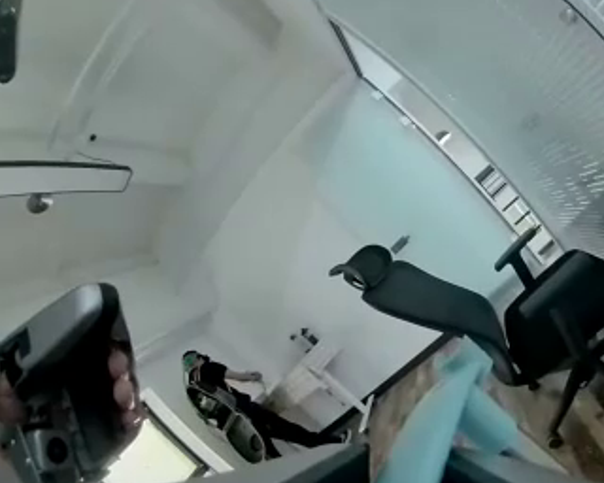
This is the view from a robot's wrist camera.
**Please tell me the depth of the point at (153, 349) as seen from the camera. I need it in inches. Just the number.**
107.5

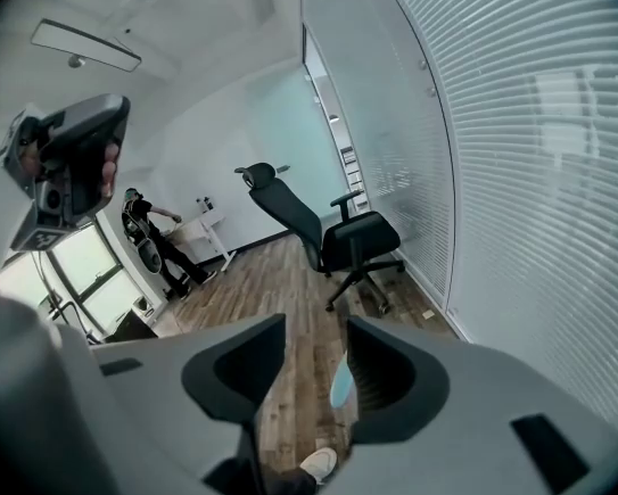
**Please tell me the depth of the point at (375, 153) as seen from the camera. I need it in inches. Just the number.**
42.0

